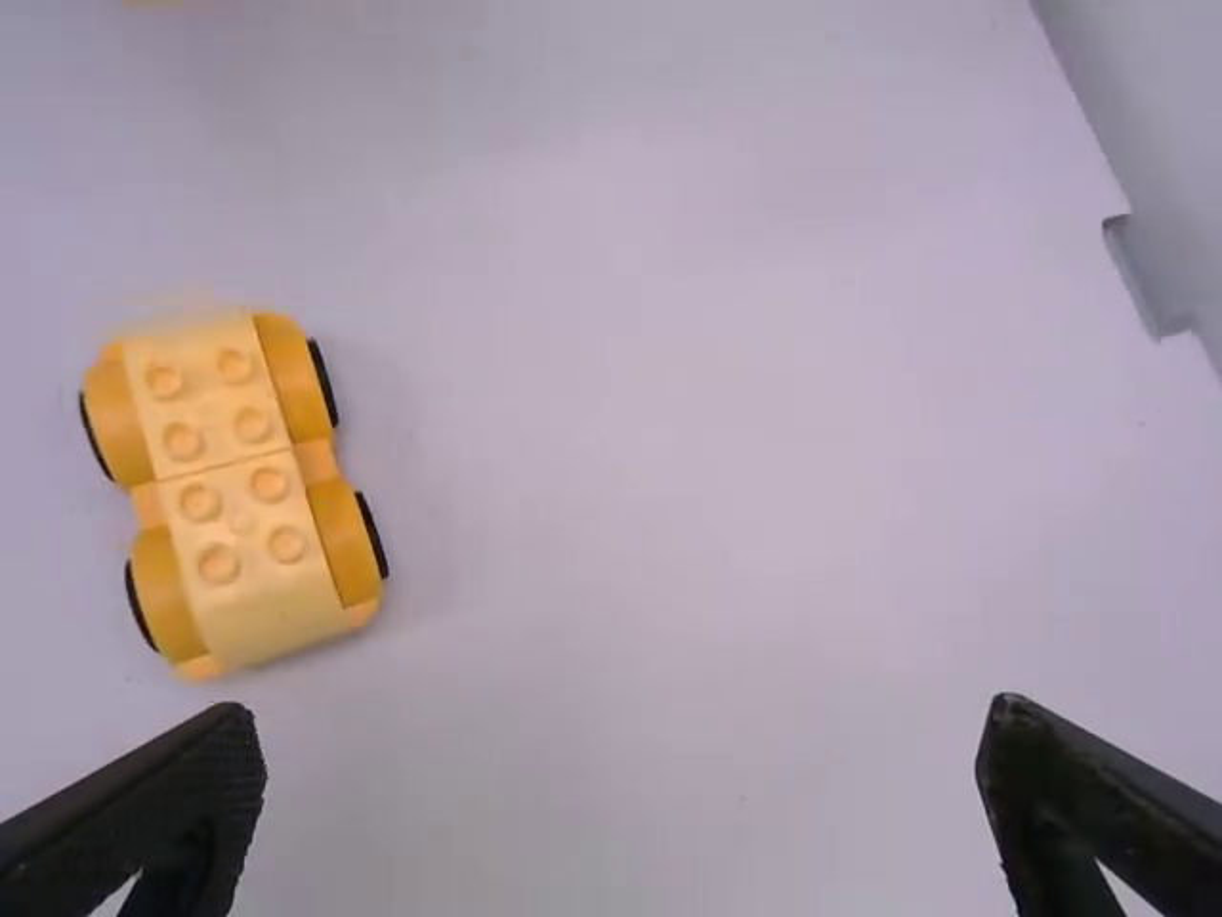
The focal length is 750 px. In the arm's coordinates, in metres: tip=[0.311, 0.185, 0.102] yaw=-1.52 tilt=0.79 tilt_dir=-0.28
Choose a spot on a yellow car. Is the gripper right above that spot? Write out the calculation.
Yellow car: at (256, 564)
Going straight down, the gripper lands at: (475, 712)
Error right in the image: about -0.060 m
Error up in the image: about 0.036 m
Image right, in the arm's axes = (cos(yaw), sin(yaw)) = (cos(-1.52), sin(-1.52)) = (0.051, -0.999)
Image up, in the arm's axes = (-sin(yaw), cos(yaw)) = (0.999, 0.051)
Move = error right * image right + error up * image up = -0.060 * (0.051, -0.999) + 0.036 * (0.999, 0.051) = (0.033, 0.062) m
Target = tip + move = (0.311, 0.185) + (0.033, 0.062) = (0.344, 0.247) m
Length of the move = sqrt(0.033^2 + 0.062^2) = 0.070 m
Lined up (within 0.02 m)? 0.070 >= 0.02, so no
